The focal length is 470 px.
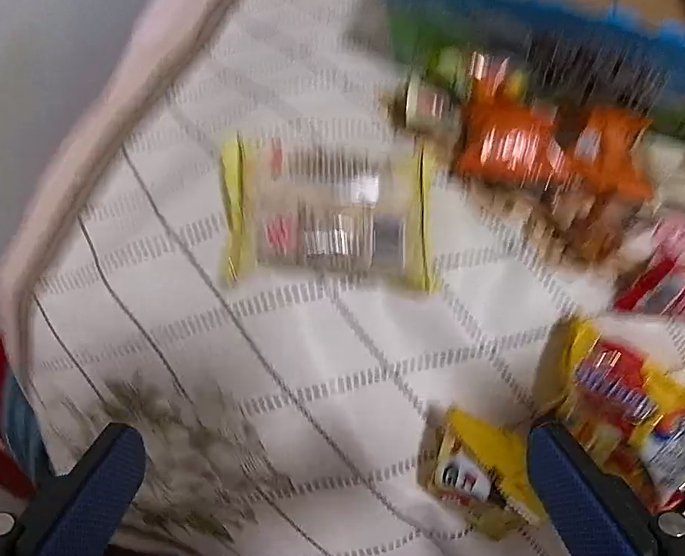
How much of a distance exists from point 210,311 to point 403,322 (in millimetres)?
115

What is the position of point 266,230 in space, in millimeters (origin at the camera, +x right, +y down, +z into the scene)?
(-47, -30, 284)

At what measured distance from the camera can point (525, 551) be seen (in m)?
0.231

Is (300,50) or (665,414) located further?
(300,50)

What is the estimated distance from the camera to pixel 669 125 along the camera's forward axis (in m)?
0.300

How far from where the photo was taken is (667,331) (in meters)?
0.255

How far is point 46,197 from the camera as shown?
1.011ft

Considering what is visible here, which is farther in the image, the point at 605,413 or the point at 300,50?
the point at 300,50

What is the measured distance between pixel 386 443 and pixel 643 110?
320mm

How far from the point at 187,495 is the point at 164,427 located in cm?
4.5

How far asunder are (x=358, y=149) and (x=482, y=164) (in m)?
0.083

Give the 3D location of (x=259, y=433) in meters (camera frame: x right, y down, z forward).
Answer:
(-0.047, 0.089, 0.253)

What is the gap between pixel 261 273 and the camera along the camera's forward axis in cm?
27.6

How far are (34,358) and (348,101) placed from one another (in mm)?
298

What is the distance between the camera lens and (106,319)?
0.912ft

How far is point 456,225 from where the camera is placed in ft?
0.934

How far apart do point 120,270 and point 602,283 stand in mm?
316

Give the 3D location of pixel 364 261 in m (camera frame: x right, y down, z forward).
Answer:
(0.013, -0.010, 0.276)

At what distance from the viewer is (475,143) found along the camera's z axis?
0.288 meters

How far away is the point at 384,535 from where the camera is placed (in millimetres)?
242
